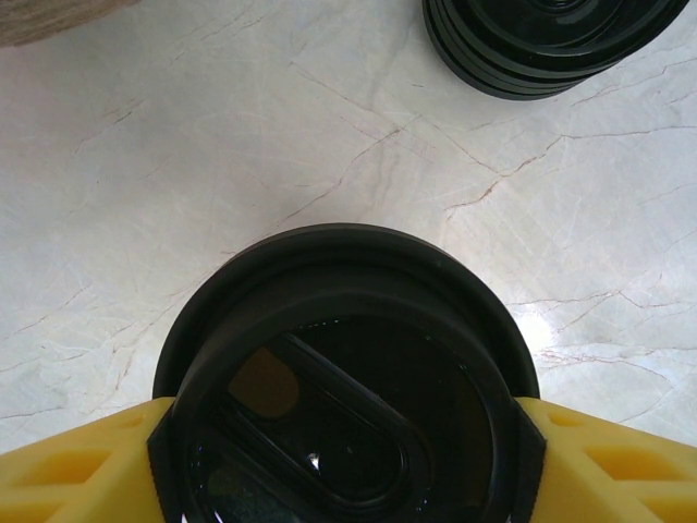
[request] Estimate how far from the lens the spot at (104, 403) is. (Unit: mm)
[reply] 208 millimetres
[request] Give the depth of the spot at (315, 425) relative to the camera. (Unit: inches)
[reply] 3.5 inches
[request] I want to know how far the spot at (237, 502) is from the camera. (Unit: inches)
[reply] 3.4 inches
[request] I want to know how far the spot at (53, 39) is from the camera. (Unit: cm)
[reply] 18.8 centimetres
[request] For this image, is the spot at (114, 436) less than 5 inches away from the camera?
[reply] yes
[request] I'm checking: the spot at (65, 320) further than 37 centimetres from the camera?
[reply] no
